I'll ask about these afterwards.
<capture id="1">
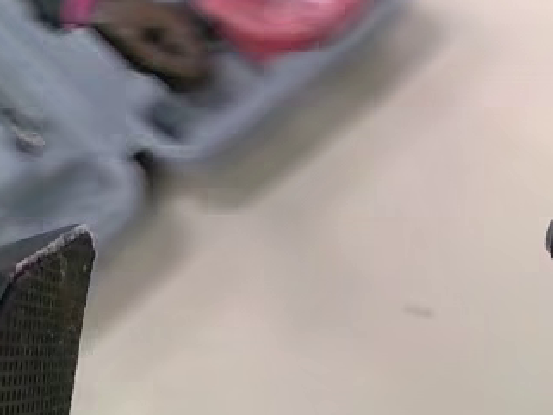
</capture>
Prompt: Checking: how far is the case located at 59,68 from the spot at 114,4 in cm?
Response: 3.4 centimetres

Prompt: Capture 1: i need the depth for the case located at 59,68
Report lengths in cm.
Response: 24.2 centimetres

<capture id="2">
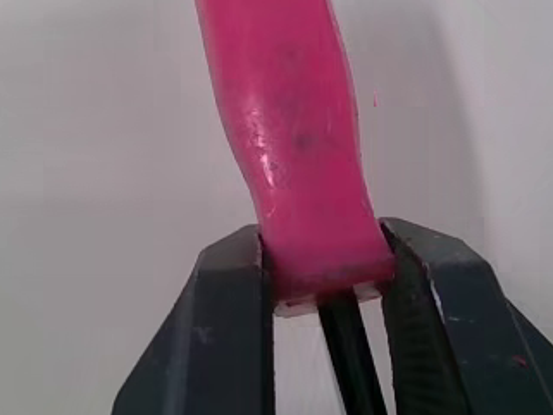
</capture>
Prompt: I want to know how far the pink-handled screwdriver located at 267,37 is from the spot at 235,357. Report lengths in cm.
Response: 4.9 centimetres

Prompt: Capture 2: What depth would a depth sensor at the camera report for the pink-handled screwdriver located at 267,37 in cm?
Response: 9.6 centimetres

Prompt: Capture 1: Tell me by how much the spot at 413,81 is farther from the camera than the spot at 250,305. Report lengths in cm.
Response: 3.3 centimetres

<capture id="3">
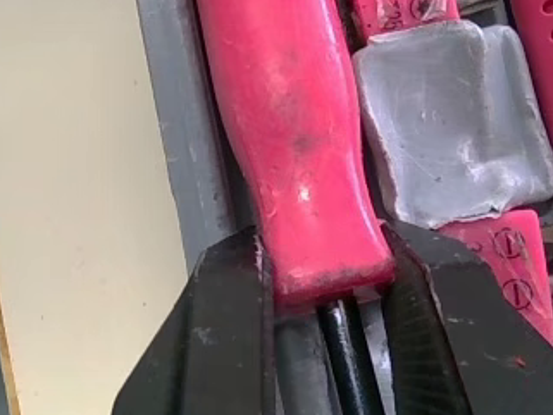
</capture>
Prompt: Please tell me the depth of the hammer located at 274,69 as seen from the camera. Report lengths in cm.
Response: 9.4 centimetres

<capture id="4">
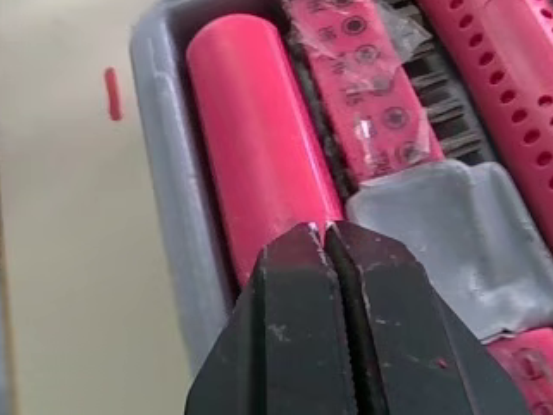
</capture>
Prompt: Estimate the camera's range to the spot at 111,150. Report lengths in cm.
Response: 14.1 centimetres

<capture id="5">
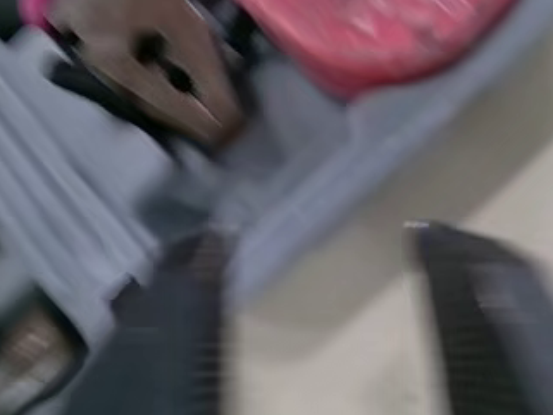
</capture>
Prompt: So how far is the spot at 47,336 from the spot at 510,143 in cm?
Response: 10.4 centimetres

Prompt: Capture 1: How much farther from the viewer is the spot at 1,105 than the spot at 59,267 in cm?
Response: 15.2 centimetres

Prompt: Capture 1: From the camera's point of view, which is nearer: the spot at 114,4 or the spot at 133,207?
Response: the spot at 133,207

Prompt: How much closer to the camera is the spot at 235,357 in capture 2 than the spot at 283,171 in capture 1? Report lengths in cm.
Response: 15.7 centimetres

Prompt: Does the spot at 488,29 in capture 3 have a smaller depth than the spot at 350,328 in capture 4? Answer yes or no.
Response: no

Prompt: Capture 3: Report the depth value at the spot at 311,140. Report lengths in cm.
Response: 9.2 centimetres

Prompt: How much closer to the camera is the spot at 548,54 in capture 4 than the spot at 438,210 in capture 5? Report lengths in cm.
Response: 2.4 centimetres

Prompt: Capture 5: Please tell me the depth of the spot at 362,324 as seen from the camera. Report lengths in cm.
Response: 13.6 centimetres

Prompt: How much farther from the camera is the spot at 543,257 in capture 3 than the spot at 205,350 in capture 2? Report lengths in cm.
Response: 3.2 centimetres

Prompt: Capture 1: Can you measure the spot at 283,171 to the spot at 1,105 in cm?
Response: 10.5 centimetres

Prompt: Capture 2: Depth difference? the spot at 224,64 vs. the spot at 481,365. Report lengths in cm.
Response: 3.2 centimetres

